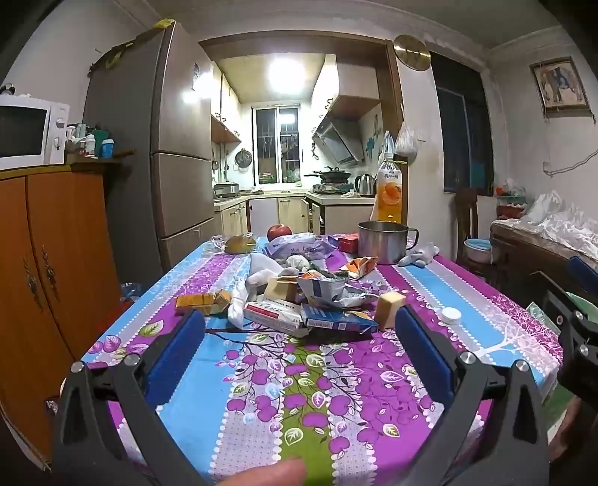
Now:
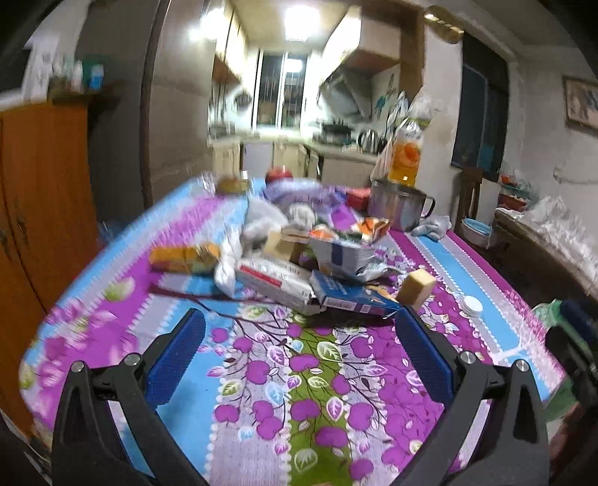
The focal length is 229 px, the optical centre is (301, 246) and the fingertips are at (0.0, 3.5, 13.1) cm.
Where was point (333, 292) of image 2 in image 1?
[314, 316]
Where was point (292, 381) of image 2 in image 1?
[286, 382]
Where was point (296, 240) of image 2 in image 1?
[288, 281]
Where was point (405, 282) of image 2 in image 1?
[379, 303]
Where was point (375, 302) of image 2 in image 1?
[350, 321]
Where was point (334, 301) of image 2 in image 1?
[315, 322]
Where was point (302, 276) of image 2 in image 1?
[295, 310]
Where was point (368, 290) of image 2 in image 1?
[347, 313]
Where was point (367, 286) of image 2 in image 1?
[347, 311]
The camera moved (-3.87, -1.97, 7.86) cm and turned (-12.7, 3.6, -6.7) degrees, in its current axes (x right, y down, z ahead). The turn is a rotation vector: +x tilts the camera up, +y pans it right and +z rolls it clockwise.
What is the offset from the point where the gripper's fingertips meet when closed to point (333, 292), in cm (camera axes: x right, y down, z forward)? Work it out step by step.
Same point in image 1: (314, 316)
Lens distortion: small
Without the rotation = (314, 316) rotated by (12.7, -3.6, 6.7) degrees = (294, 263)
Parallax in x = 294 - 333 = -39 px
Pixels from centre = 294 - 301 = -7 px
Depth = (focal length × move right - pixels from centre × move ahead) / parallax = (229 × (-3.87) - (-7) × 7.86) / (-39) = (-886.23 - (-55.02)) / (-39) = -831.21 / (-39) = 21.3 cm
Right of the camera ≈ 3.1 cm
Down from the camera ≈ 4.4 cm
Offset = (right, down, depth) - fingertips = (3.1, 4.4, 21.3) - (0.0, 3.5, 13.1) = (3.1, 0.9, 8.2) cm
Between the fingers? no
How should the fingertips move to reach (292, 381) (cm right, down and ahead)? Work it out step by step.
Same point in image 1: (286, 382)
Lens distortion: significant, but it mostly cancels in the depth
Without the rotation = (286, 382) rotated by (12.7, -3.6, 6.7) degrees = (262, 318)
Parallax in y = 318 - 381 = -63 px
Pixels from centre = 318 - 246 = 72 px
Depth = (focal length × move down - pixels from centre × move ahead) / parallax = (229 × (-1.97) - 72 × 7.86) / (-63) = (-451.13 - 565.92) / (-63) = -1017.05 / (-63) = 16.1 cm
Right of the camera ≈ -0.7 cm
Down from the camera ≈ 10.8 cm
Offset = (right, down, depth) - fingertips = (-0.7, 10.8, 16.1) - (0.0, 3.5, 13.1) = (-0.7, 7.3, 3.0) cm
Between the fingers? no
